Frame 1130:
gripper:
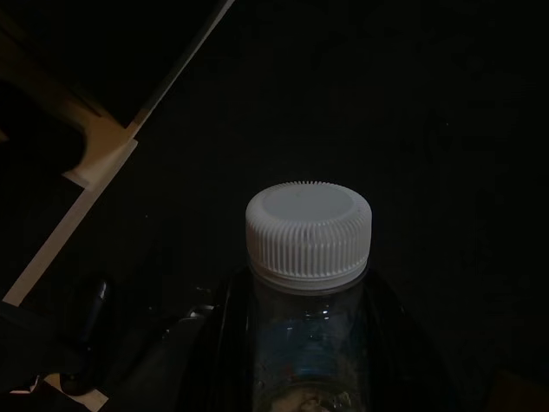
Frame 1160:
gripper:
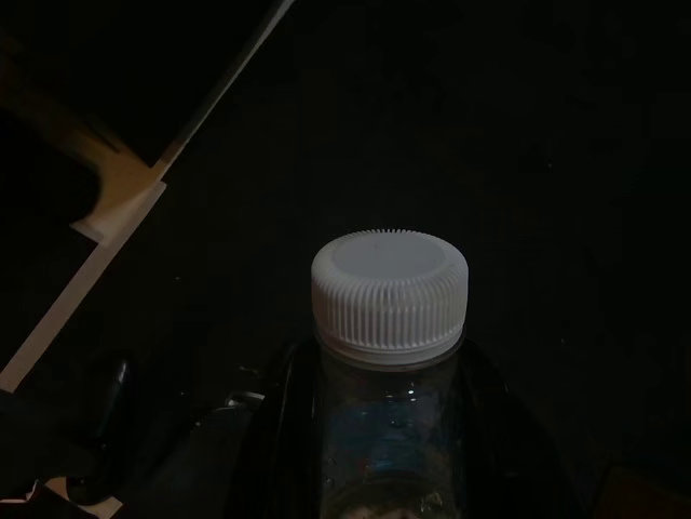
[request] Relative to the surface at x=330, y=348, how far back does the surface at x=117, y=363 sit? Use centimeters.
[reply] 44.6 cm
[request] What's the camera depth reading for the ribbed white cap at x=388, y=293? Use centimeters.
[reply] 6.8 cm
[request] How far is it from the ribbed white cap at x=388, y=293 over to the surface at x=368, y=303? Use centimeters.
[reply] 0.4 cm
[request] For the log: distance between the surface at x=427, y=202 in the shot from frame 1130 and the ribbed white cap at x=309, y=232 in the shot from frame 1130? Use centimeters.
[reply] 53.8 cm
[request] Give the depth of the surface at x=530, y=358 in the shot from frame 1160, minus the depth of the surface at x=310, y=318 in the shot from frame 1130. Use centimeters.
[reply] 46.6 cm
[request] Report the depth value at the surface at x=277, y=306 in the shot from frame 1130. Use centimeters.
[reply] 7.4 cm
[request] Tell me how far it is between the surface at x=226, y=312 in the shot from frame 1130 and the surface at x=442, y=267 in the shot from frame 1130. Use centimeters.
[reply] 53.4 cm
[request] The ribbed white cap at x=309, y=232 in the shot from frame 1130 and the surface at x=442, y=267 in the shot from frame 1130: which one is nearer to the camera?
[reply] the ribbed white cap at x=309, y=232 in the shot from frame 1130
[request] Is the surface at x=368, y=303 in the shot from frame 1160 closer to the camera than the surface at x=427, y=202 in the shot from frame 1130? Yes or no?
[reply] yes
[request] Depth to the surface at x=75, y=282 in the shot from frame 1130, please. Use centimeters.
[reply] 53.7 cm
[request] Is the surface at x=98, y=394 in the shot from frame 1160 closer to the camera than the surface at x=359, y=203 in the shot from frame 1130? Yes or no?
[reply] no
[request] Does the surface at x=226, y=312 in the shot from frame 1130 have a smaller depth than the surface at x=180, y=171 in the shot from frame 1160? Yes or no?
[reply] yes
